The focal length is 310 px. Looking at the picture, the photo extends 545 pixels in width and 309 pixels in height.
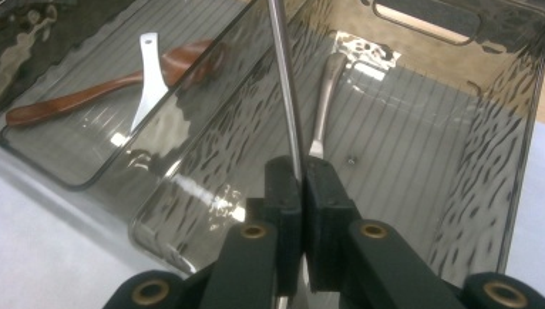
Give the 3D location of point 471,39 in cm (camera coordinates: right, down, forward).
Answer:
(16.0, -9.3, 25.1)

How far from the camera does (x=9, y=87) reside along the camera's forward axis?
0.25m

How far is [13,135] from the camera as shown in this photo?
0.24 meters

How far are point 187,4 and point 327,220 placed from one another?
0.31 m

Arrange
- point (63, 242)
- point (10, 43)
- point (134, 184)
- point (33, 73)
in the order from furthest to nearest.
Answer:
1. point (33, 73)
2. point (10, 43)
3. point (63, 242)
4. point (134, 184)

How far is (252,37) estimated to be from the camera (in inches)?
9.23

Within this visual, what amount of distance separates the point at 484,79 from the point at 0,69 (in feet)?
1.29

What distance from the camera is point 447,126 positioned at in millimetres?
257

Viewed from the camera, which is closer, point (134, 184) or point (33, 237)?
point (134, 184)

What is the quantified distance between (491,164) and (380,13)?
0.524ft

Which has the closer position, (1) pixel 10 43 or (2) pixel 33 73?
(1) pixel 10 43

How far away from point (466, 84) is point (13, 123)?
0.38 m

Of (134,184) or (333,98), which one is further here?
(333,98)

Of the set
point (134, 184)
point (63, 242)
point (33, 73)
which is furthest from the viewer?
point (33, 73)

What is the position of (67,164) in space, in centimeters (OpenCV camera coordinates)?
(-15.8, 0.8, 23.4)

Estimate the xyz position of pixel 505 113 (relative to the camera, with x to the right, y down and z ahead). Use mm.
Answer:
(155, -27, 206)

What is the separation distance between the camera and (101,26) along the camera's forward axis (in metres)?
0.29

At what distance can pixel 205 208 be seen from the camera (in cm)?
21.0

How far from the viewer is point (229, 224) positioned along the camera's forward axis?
0.707ft

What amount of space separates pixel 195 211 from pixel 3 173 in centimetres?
16.2

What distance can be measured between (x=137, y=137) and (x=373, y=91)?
198mm

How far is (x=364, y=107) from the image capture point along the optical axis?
10.38 inches

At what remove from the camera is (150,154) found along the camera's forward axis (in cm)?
18.2
